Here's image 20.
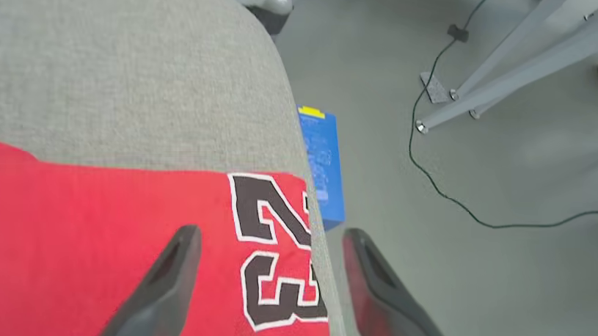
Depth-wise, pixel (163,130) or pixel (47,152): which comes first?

pixel (47,152)

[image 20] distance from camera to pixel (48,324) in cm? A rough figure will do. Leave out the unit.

13

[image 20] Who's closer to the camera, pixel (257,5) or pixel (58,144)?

pixel (58,144)

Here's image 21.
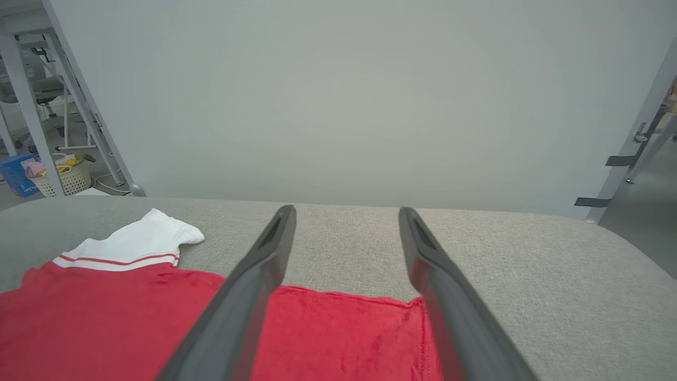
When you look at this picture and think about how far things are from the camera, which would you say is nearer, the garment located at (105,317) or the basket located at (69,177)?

garment

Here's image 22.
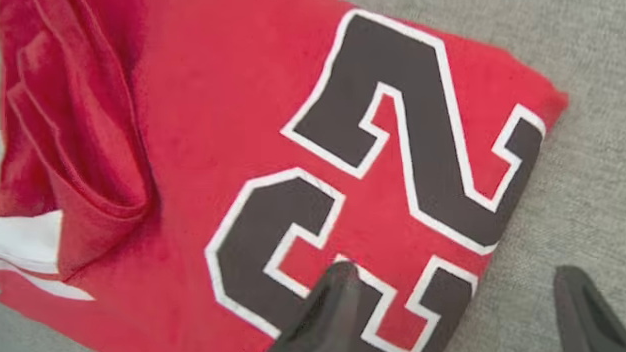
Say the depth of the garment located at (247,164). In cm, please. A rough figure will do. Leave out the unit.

16

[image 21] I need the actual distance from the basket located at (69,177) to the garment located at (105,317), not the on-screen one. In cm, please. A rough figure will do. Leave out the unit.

142

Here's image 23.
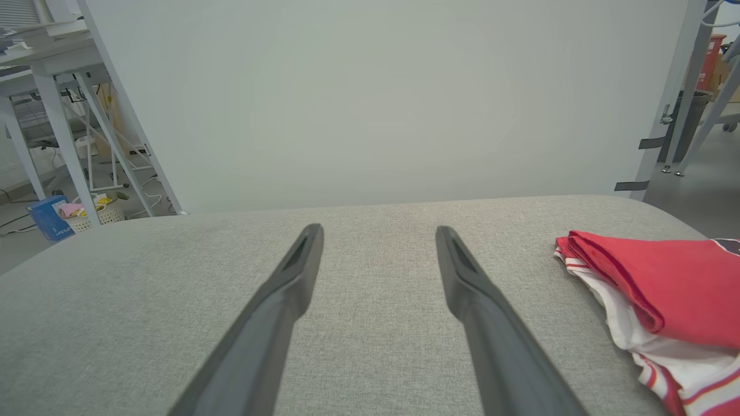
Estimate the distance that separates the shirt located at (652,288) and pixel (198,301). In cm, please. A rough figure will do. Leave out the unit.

41

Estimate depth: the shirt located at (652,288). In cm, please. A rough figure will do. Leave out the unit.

20

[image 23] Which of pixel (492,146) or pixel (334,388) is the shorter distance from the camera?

pixel (334,388)

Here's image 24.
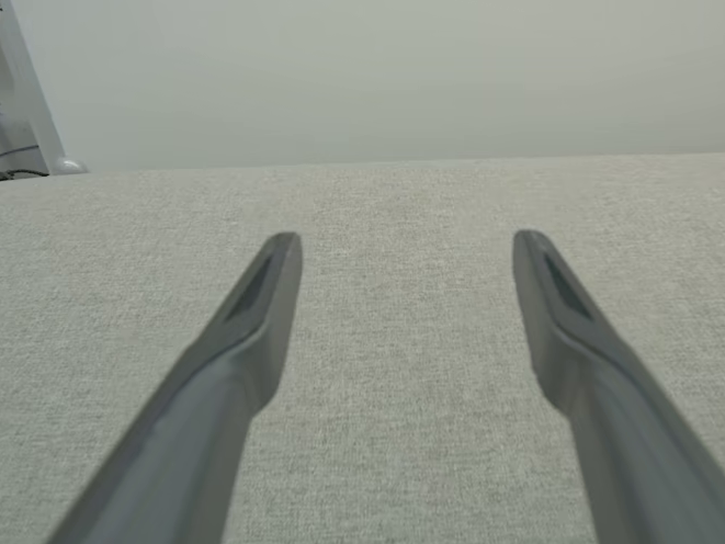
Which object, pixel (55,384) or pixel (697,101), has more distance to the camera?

pixel (697,101)

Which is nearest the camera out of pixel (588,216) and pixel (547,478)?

pixel (547,478)

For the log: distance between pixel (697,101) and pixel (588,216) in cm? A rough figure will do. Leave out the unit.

40

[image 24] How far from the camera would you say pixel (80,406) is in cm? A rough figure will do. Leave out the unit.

23

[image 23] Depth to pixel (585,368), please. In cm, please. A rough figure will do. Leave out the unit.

20

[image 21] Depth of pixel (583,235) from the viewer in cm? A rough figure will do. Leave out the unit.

33

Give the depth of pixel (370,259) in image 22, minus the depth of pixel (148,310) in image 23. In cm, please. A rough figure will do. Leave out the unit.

-17

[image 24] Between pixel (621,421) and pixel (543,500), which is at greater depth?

pixel (543,500)

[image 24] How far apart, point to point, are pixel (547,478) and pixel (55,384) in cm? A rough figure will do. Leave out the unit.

20

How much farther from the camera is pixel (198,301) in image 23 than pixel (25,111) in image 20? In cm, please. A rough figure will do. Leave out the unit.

11

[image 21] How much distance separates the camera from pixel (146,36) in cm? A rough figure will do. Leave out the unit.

54

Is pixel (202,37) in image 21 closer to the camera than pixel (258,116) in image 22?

no

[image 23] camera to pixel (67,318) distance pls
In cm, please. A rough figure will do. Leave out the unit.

31

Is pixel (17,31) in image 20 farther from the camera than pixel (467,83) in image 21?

no

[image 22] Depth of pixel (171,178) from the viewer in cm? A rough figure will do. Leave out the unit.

17

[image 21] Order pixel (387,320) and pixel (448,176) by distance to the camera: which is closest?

pixel (387,320)

